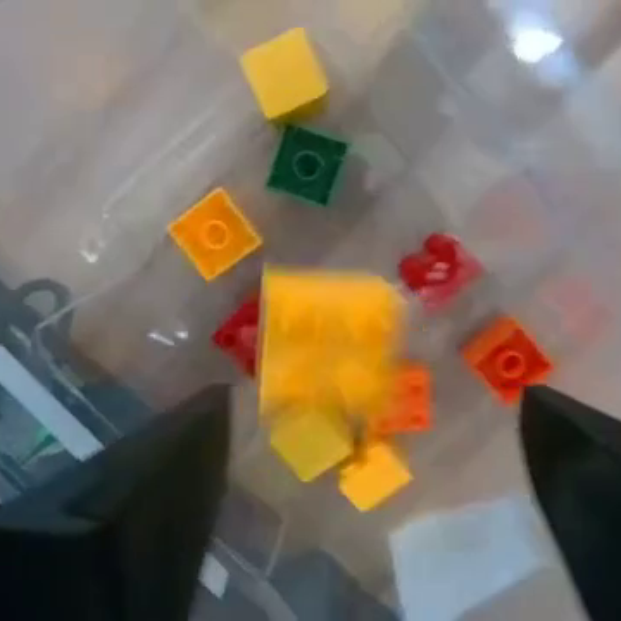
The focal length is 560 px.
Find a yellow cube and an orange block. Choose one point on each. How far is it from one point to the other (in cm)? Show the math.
Yellow cube: pixel (282, 68), depth ~ 23.7 cm
Orange block: pixel (504, 356), depth ~ 27.4 cm
Offset in the image plane ~ 16.4 cm
Depth offset = 27.4 - 23.7 = 3.7 cm
Total distance = sqrt(offset in the image plane**2 + depth offset**2) = sqrt(16.4**2 + 3.7**2) = 16.8 cm
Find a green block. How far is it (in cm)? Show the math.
Pixel: (309, 161)
Opposite edges: (276, 154), (338, 175)
Apparent size = sqrt((338 - 276)**2 + (175 - 154)**2) = 65 px
True size ~ 3.0 cm
Depth = focal length * true size / apparent size = 560 * 3.0 / 65 = 25.8 cm
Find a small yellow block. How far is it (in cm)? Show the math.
Pixel: (216, 238)
Opposite edges: (194, 207), (235, 262)
Apparent size = sqrt((235 - 194)**2 + (262 - 207)**2) = 69 px
True size ~ 3.2 cm
Depth = focal length * true size / apparent size = 560 * 3.2 / 69 = 26.0 cm
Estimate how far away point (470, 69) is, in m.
0.268
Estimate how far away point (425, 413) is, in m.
0.284
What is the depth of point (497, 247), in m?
0.287
